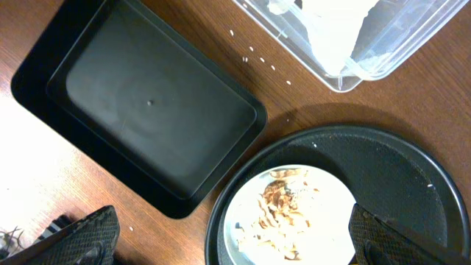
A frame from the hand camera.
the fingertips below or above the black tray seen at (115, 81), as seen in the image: below
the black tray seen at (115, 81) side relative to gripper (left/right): left
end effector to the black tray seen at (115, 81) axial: 10 in
